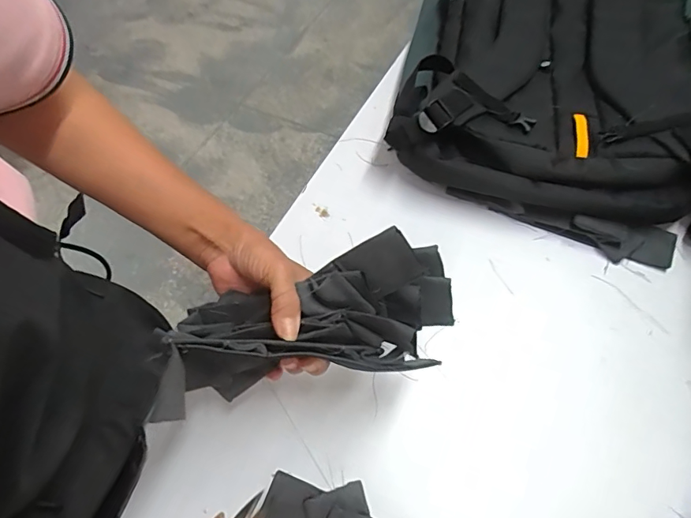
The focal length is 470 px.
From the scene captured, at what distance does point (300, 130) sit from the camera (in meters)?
1.836

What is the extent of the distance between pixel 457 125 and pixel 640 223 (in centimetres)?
21.5

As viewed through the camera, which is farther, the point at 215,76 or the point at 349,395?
the point at 215,76

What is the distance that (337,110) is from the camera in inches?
75.04

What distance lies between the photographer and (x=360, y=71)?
2.118 meters

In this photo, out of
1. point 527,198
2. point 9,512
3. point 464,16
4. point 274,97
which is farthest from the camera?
point 274,97

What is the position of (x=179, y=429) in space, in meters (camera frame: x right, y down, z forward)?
(-0.147, 0.150, 0.414)

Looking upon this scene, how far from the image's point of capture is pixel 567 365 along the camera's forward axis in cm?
44.3

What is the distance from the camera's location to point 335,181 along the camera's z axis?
0.566m

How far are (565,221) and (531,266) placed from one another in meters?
0.062

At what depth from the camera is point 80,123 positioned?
32.9 centimetres

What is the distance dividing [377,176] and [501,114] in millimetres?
155

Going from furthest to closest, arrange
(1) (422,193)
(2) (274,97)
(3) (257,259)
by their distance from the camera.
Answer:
(2) (274,97) → (1) (422,193) → (3) (257,259)

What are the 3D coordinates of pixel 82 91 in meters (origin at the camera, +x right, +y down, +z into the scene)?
(-0.192, -0.122, 0.342)

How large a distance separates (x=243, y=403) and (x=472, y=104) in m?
0.386

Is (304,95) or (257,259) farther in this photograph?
(304,95)

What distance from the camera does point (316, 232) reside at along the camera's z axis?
1.766 feet

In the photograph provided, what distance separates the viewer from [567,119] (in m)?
0.516

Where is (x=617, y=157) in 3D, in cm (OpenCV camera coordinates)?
(27.8, -10.4, 48.0)

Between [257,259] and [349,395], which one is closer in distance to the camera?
[257,259]

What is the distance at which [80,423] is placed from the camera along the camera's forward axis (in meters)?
0.297

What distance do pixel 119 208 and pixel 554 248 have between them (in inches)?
16.68

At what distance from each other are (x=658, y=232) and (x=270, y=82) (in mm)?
1867
